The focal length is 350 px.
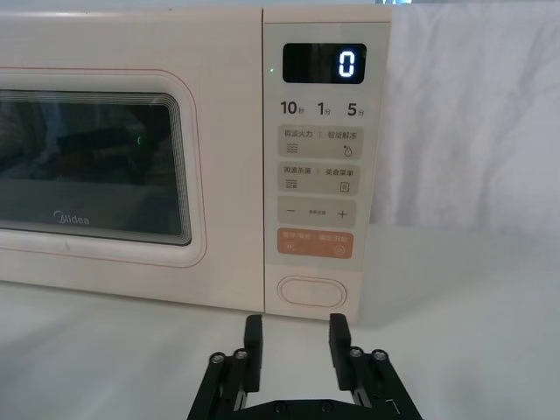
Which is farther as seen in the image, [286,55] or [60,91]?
[60,91]

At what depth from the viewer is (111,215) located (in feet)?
0.986

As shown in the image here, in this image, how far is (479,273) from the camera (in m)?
0.394

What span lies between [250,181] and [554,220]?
526 millimetres

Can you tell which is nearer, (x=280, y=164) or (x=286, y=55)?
(x=286, y=55)

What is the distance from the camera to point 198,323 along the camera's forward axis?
1.017ft

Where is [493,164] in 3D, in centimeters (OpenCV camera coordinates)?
(32.5, -7.3, 52.0)

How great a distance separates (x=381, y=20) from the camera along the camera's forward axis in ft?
0.677

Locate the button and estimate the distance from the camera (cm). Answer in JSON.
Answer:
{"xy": [311, 292], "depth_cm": 28.9}

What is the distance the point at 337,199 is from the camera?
0.254m

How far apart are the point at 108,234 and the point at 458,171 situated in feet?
1.616

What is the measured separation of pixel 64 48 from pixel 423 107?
455 mm

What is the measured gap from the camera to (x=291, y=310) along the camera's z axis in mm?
301

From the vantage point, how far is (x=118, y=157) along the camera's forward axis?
0.909 feet

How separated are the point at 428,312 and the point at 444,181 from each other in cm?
28.1

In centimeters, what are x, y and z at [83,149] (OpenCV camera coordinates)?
(-16.0, -5.1, 27.9)

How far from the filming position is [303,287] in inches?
11.37

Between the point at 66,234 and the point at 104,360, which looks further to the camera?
the point at 66,234
